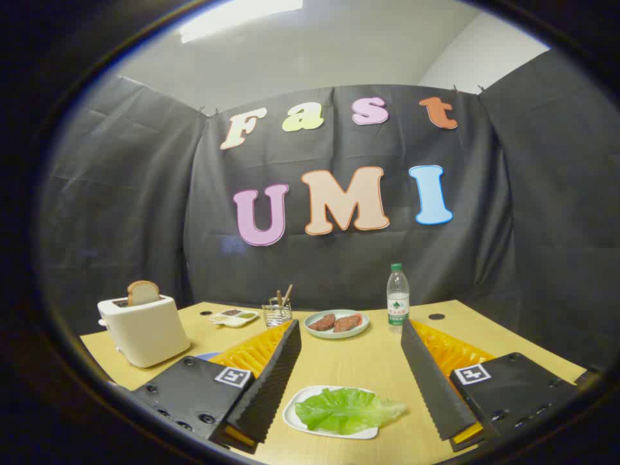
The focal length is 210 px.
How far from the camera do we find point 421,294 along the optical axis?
0.791 m

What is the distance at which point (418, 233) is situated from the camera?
2.803ft

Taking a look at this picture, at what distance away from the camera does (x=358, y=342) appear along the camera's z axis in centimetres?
50.9

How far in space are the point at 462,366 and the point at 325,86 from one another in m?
1.589

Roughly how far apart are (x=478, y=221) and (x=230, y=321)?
3.775ft

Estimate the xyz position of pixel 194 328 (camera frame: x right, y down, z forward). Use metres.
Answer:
(-0.467, 0.396, 0.639)

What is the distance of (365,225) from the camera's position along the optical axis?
92.7 cm

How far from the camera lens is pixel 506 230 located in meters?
0.676

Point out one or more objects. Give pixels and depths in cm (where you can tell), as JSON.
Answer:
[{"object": "white tray", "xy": [298, 423]}, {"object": "small divided sauce dish", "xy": [234, 316], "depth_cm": 75.7}, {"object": "counter", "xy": [362, 362], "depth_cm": 39.8}]

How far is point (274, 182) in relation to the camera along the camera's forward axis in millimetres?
1061

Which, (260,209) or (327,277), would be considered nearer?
(327,277)

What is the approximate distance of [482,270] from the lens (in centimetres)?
70.8

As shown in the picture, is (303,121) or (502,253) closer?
(502,253)

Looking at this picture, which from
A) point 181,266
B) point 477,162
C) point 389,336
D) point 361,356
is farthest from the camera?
point 181,266

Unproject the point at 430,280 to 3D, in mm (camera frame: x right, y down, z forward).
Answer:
(512, 241, 786)

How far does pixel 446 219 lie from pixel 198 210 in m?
1.321

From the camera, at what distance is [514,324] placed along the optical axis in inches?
22.54

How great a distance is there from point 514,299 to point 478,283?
25.8 cm
